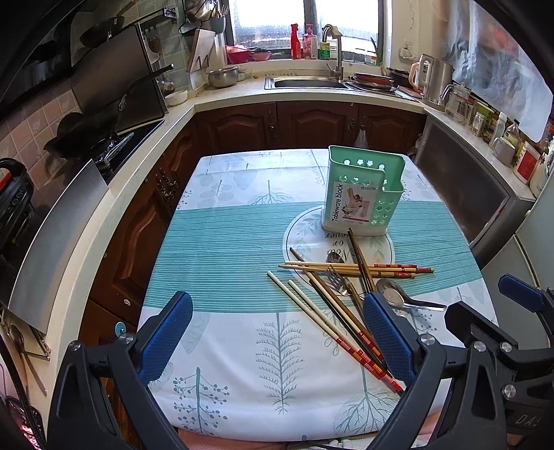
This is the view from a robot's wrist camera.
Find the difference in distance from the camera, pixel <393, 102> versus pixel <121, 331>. 386 mm.
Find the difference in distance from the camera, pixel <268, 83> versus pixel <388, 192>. 598 mm.
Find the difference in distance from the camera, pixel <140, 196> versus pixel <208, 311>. 146 mm.
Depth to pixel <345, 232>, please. 371 mm.
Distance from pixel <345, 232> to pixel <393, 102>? 792 mm.
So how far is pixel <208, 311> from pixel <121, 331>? 242 mm.
